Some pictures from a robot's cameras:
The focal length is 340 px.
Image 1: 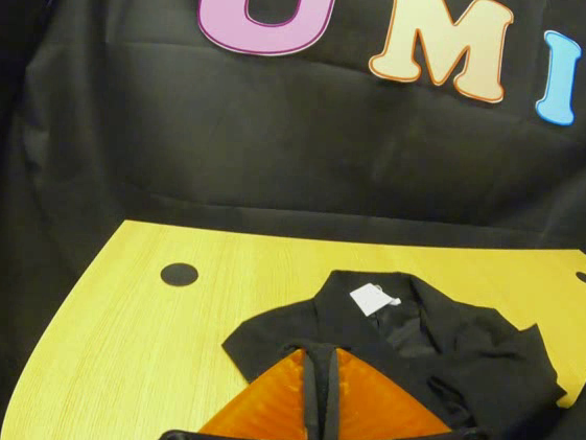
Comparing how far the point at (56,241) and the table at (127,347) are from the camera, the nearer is the table at (127,347).
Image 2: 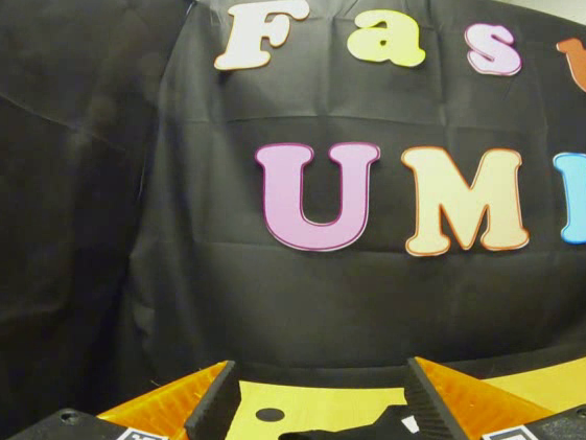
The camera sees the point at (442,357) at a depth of 28.0 inches.
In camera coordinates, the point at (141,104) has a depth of 31.4 inches.
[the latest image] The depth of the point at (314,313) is 30.3 inches.
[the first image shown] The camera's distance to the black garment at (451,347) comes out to 13.3 inches.
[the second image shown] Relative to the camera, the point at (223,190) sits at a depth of 32.9 inches.
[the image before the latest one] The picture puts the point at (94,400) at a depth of 8.8 inches.
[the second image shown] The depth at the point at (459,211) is 28.3 inches.
